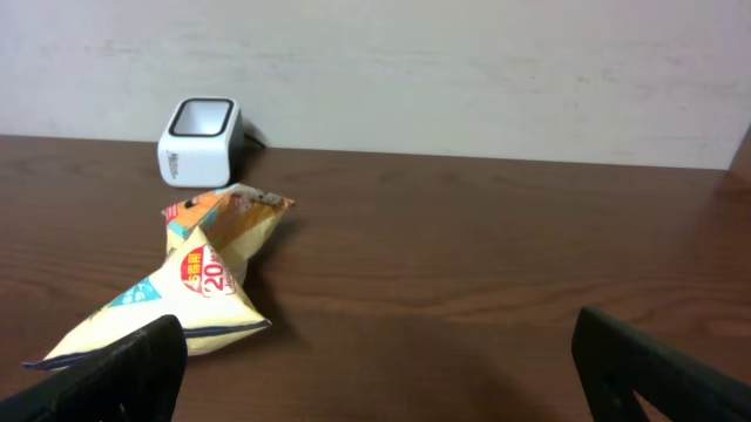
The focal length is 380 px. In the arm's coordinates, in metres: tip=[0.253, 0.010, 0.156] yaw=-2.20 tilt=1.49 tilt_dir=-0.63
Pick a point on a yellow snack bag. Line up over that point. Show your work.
Yellow snack bag: at (191, 288)
Going straight down, the gripper lands: below the image
Gap right in the image ≈ -0.107 m
Gap up in the image ≈ 0.110 m
Image right, in the arm's axes = (cos(yaw), sin(yaw)) = (cos(-2.20), sin(-2.20)) = (-0.589, -0.808)
Image up, in the arm's axes = (-sin(yaw), cos(yaw)) = (0.808, -0.589)
Move = gap right × image right + gap up × image up = -0.107 × (-0.589, -0.808) + 0.110 × (0.808, -0.589) = (0.152, 0.022) m
Goal = tip + move = (0.253, 0.010) + (0.152, 0.022) = (0.405, 0.032) m
Distance to move = √(0.152² + 0.022²) = 0.154 m
Lined up already (within 0.02 m)? 0.154 ≥ 0.02, so no
